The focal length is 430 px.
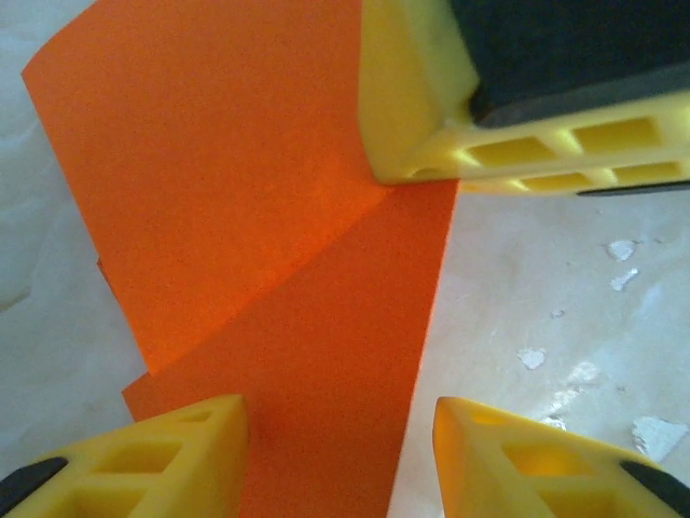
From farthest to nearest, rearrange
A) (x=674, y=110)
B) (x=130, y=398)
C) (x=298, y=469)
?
(x=130, y=398)
(x=298, y=469)
(x=674, y=110)

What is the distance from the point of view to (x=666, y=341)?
131 millimetres

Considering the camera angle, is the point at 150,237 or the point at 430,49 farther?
the point at 150,237

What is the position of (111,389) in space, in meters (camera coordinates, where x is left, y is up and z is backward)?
(0.066, -0.037, -0.123)

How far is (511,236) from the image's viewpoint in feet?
0.447

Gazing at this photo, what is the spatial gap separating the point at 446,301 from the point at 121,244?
101 mm

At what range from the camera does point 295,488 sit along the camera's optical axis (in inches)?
4.03

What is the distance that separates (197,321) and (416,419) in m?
0.069

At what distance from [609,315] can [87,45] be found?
186mm

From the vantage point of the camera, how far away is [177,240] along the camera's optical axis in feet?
0.395

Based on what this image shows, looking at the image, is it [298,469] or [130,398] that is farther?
[130,398]

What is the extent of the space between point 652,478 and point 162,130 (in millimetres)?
135

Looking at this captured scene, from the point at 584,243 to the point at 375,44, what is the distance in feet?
0.363

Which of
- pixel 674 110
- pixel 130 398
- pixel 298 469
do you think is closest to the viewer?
pixel 674 110

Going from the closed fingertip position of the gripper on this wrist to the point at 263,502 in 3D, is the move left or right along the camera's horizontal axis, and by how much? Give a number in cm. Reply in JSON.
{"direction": "left", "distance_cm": 2.0}

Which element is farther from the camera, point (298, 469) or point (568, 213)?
point (568, 213)

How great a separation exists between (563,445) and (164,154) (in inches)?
4.71

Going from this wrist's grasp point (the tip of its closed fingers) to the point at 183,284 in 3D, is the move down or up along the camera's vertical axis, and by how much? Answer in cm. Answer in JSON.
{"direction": "up", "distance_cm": 2.8}

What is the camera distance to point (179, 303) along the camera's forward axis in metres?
0.120

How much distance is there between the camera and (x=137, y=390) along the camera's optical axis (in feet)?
0.404

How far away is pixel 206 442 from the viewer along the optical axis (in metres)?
0.070

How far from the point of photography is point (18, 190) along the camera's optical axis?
0.134 m

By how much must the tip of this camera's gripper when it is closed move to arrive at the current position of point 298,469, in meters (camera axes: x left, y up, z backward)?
(0.010, -0.016, -0.008)

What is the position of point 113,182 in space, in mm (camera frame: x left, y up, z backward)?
(68, 24, -128)

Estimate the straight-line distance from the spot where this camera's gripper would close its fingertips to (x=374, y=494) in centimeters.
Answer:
1.9

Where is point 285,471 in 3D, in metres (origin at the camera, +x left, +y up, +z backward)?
(0.013, -0.051, -0.103)

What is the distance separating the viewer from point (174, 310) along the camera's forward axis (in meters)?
0.121
